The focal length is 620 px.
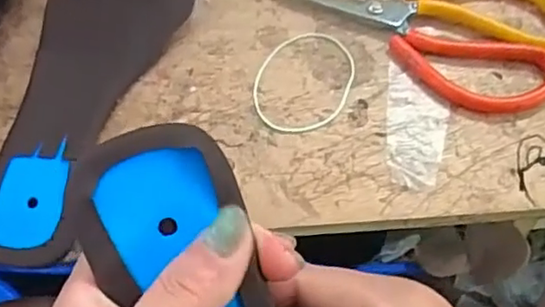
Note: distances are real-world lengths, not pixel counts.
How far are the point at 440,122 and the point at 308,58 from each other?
3.78 inches

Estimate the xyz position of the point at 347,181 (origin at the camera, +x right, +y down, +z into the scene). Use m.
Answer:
(0.043, 0.016, 0.358)

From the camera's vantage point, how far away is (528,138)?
1.199 ft

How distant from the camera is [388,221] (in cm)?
34.8

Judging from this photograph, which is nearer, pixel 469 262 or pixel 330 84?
pixel 330 84

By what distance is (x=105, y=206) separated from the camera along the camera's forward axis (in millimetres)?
208

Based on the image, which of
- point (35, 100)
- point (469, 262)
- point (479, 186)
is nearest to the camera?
point (479, 186)

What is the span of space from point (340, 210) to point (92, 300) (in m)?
0.173

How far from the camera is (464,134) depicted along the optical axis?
0.370 m

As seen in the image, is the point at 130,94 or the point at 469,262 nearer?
the point at 130,94

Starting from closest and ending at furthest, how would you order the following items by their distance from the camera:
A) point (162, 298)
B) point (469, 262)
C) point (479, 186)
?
point (162, 298) < point (479, 186) < point (469, 262)

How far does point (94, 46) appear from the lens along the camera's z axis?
1.354 ft

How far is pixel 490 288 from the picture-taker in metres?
1.041

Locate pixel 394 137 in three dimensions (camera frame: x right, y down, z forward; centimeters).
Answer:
(7.4, -1.0, 37.1)

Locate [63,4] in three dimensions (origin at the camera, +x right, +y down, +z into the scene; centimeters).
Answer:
(-14.1, -10.0, 41.8)

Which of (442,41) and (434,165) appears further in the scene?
(442,41)

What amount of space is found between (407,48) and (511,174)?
4.08 inches

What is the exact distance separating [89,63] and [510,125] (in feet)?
0.884

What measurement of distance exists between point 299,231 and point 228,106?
0.319ft

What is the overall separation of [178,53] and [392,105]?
0.147 meters

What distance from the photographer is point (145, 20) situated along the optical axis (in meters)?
0.423

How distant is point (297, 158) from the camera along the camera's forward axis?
36.9 cm

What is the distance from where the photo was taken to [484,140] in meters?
0.367
